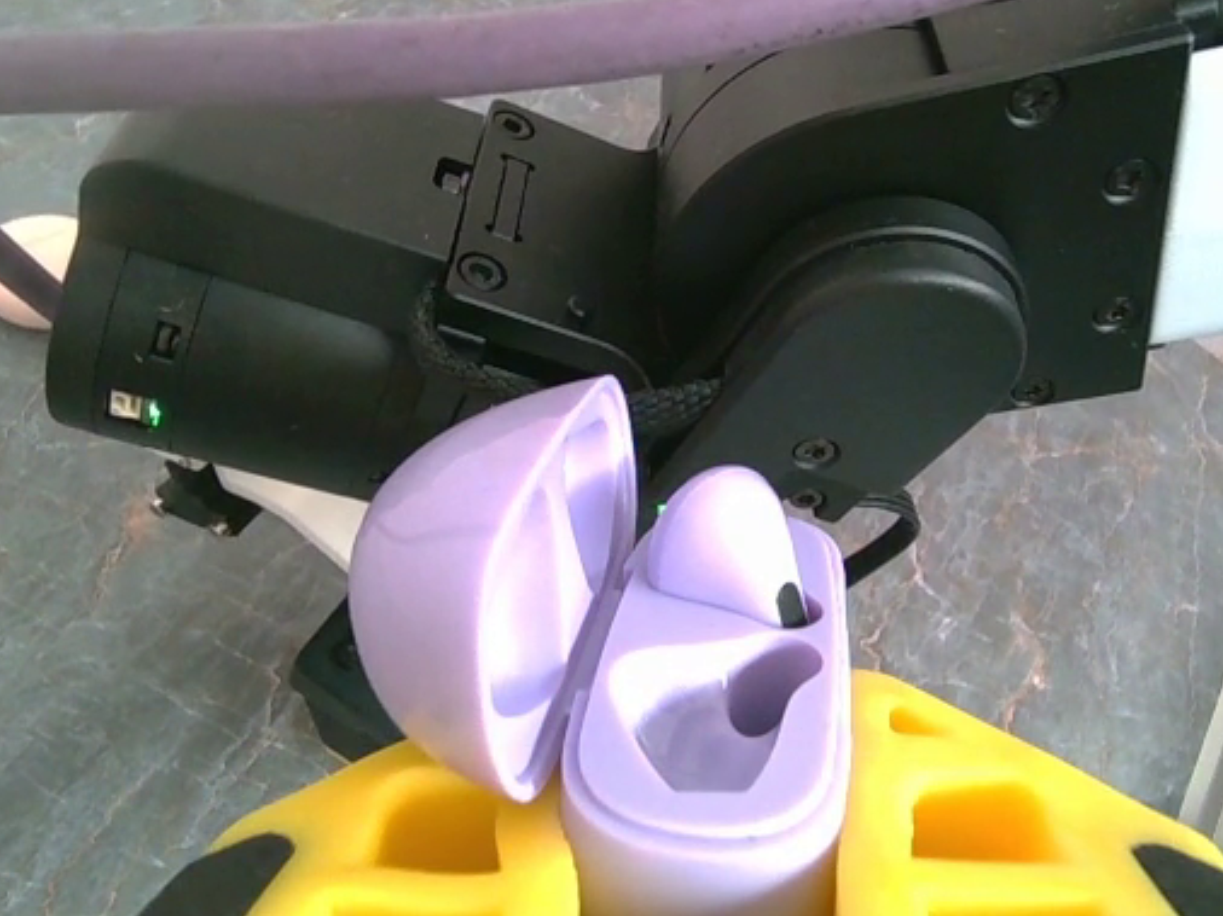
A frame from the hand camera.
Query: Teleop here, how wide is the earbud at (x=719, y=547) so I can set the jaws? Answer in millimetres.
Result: Approx. 12 mm
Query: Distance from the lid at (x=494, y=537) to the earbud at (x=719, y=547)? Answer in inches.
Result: Approx. 0.9 in
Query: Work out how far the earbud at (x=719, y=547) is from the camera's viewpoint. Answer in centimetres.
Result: Approx. 8.0 cm
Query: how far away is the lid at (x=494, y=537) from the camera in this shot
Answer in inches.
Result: Approx. 2.5 in
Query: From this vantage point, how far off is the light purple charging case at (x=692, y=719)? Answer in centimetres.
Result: Approx. 7.3 cm
